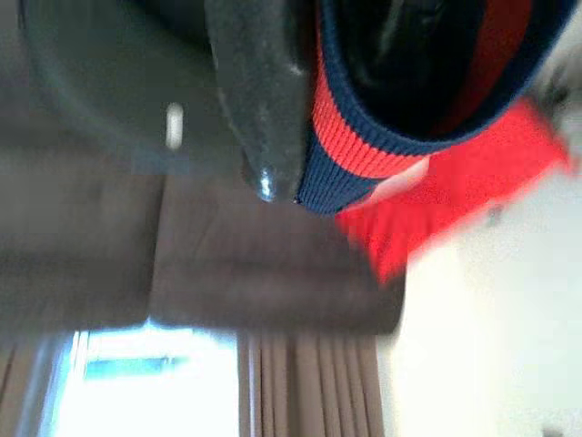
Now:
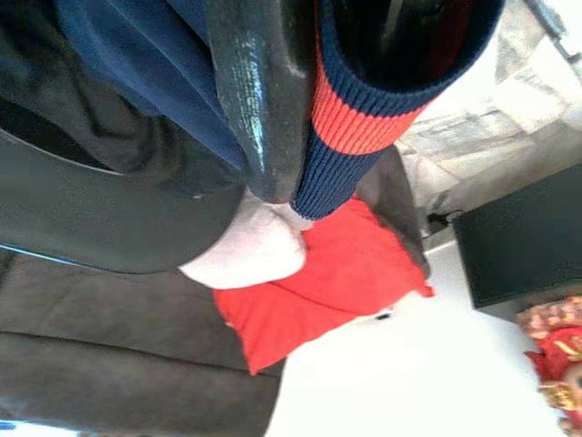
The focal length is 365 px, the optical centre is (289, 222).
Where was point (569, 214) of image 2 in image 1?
out of view
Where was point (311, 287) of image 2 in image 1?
[439, 185]
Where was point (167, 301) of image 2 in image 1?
[294, 220]
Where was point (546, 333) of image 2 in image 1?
out of view
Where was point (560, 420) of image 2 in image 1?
out of view
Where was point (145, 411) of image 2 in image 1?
[291, 317]
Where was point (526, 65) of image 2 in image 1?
out of view
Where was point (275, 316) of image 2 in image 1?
[401, 220]
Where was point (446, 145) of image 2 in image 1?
out of view
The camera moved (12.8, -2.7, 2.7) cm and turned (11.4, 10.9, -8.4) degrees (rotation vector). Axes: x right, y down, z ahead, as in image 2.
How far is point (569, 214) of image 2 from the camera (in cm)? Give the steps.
Match in image 1: out of view, so can't triangulate
Depth ≈ 93.6 cm
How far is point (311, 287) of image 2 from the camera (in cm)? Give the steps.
Match in image 1: (439, 185)
Lens distortion: small
Without the rotation = (439, 185) rotated by (-11.4, -10.9, 8.4) degrees = (362, 274)
Parallax in x = 362 - 311 = 51 px
Pixels from centre = 362 - 289 = 73 px
Depth = (focal length · move right - pixels from centre · move ahead) / parallax = (365 · 12.8 - 73 · 2.7) / 51 = (4672 - 197.1) / 51 = 4474.9 / 51 = 87.7 cm
